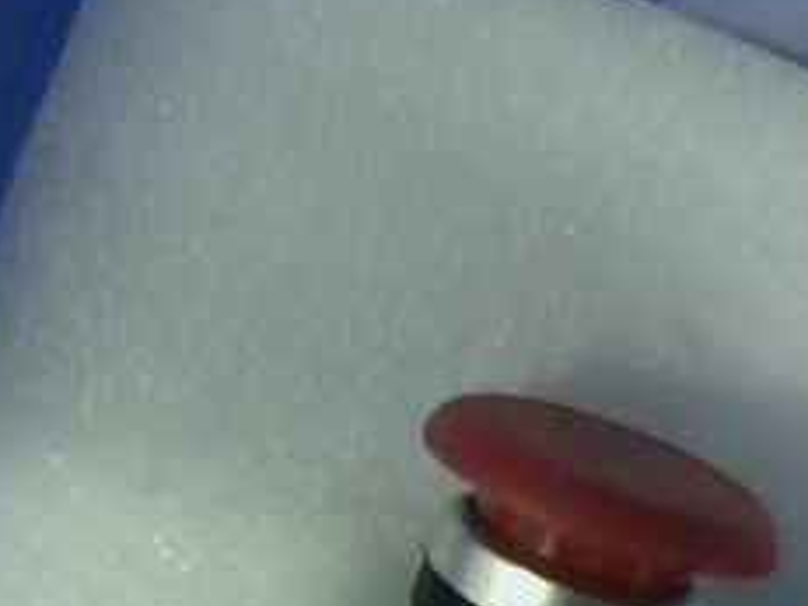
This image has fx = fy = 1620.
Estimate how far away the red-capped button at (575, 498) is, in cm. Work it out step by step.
True size ≈ 3.6 cm
Edge pixels: (424, 440), (767, 572)
Apparent size = √((767 - 424)² + (572 - 440)²) = 368 px
Distance from the camera = focal length × true size / apparent size = 1620 × 3.6 / 368 = 15.8 cm
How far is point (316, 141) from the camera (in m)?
0.192
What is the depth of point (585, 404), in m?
0.194
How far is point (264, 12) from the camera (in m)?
0.191
